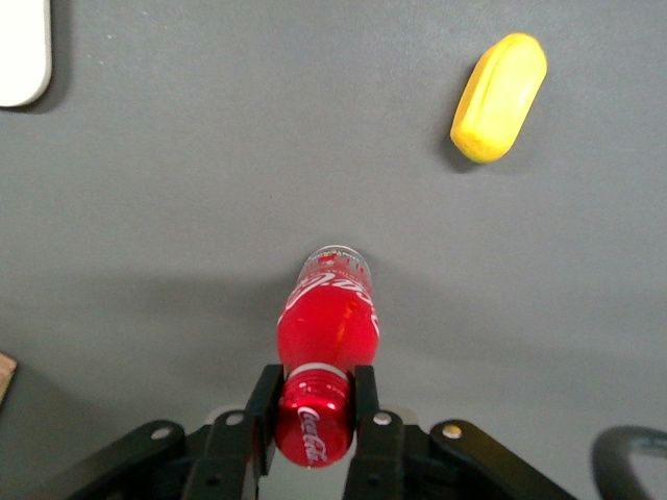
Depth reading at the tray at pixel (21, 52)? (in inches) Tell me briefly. Roughly 11.3in.
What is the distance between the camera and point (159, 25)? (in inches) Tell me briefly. Depth: 11.2in.
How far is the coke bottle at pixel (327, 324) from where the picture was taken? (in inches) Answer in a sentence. It's roughly 6.6in from the lens.
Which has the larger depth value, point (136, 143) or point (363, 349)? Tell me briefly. point (136, 143)
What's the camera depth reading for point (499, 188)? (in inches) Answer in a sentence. I'd say 11.8in.
